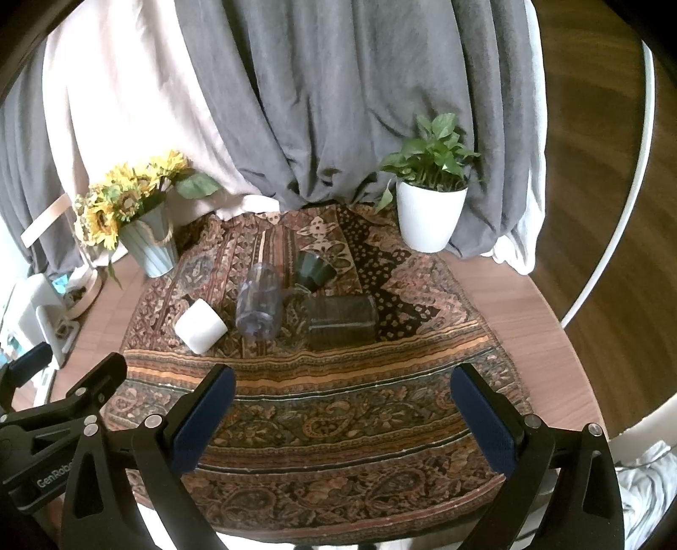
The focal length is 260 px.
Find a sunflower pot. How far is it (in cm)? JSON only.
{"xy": [150, 243], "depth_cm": 44.4}
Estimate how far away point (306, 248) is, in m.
0.547
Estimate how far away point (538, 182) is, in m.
0.370
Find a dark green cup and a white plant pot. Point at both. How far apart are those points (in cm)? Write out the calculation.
Dark green cup: pixel (315, 268), depth ≈ 42.5 cm
White plant pot: pixel (427, 216), depth ≈ 44.9 cm
Difference across the image ≈ 22.4 cm
Depth difference = 44.9 - 42.5 = 2.4 cm
Distance = sqrt(difference across the image^2 + depth difference^2) = sqrt(22.4^2 + 2.4^2) = 22.5 cm
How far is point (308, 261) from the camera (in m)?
0.426
